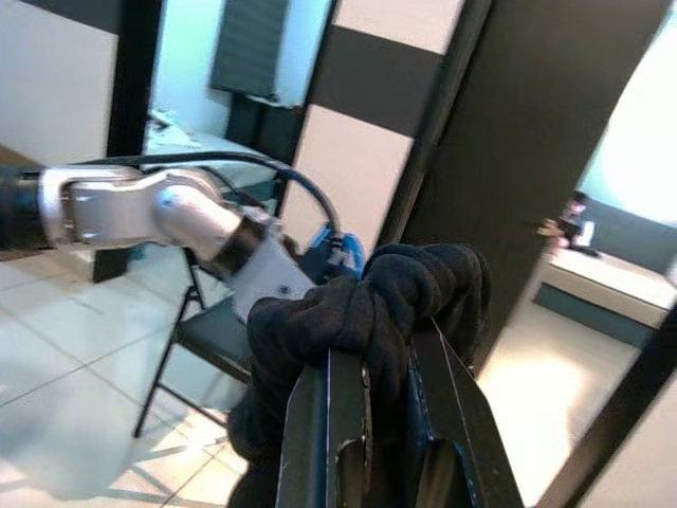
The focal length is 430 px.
When the point at (231, 282) and the point at (146, 470) are compared by distance to the camera, the closer is the point at (231, 282).
The range from the camera to the point at (221, 357) is 101 cm.
From the viewpoint of this photo, the point at (334, 349) is 8 cm away.
In the comparison between the point at (242, 294) and the point at (348, 415), the closer to the camera is the point at (348, 415).
The estimated depth of the point at (418, 280) from the camera is 9 cm.
Going straight from the point at (221, 357) to the point at (146, 470) covers 32 cm.
